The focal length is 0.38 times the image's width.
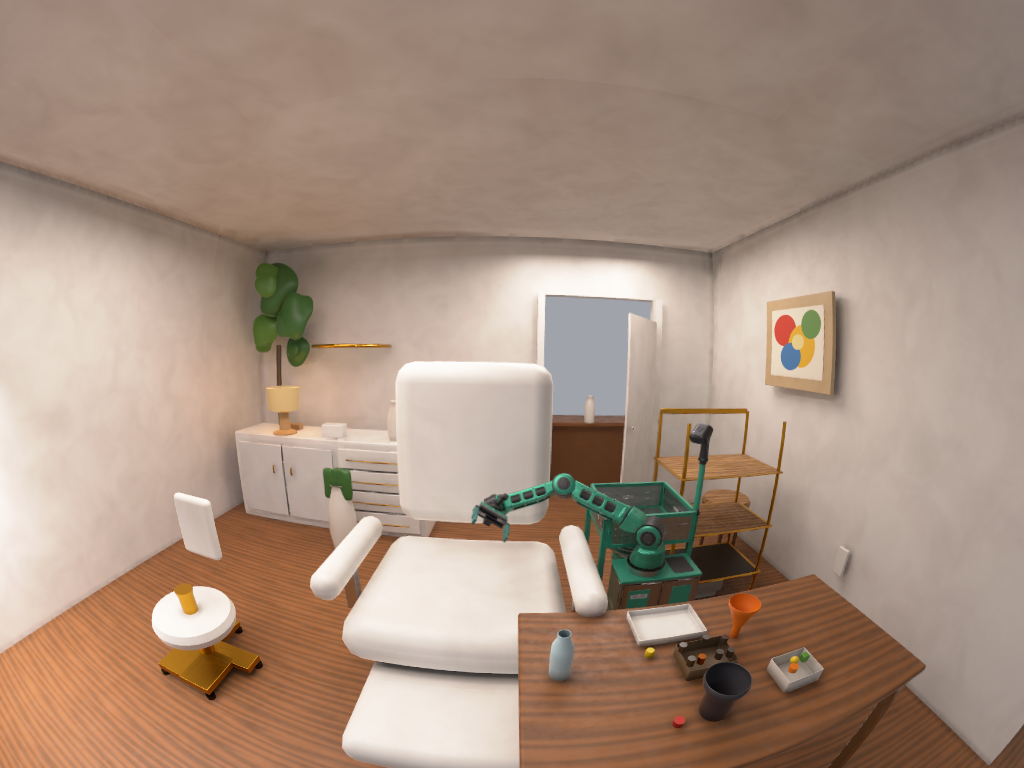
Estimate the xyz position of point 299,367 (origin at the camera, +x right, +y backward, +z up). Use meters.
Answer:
(-2.491, -4.105, 0.193)

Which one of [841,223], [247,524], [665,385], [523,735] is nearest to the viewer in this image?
[523,735]

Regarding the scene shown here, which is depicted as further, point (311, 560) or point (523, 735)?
point (311, 560)

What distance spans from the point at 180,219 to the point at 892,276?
549.9 centimetres

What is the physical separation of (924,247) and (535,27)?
7.532 feet

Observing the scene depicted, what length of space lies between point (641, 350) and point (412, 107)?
9.199ft

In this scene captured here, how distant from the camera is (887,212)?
1429mm

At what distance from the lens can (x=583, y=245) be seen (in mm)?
3974

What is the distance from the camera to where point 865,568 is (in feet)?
5.119

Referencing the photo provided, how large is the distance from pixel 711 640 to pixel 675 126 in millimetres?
2316

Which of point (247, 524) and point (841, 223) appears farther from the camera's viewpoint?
point (247, 524)

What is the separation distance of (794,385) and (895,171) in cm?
177.2

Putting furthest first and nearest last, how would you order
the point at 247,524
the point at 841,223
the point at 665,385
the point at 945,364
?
the point at 665,385 > the point at 247,524 > the point at 841,223 > the point at 945,364

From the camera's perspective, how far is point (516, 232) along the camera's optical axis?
3821 mm

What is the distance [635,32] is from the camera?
3.226ft

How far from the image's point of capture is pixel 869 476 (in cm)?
169.4

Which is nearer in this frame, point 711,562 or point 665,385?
point 711,562

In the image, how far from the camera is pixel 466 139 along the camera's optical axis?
193.4cm

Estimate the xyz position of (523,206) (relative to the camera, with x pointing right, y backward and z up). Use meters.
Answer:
(0.097, -3.059, 1.498)

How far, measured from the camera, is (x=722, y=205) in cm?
257.1

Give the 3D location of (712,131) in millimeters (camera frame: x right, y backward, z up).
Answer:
(1074, -1588, 1352)

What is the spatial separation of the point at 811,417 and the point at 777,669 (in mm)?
2259

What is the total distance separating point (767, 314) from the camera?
282.4 cm
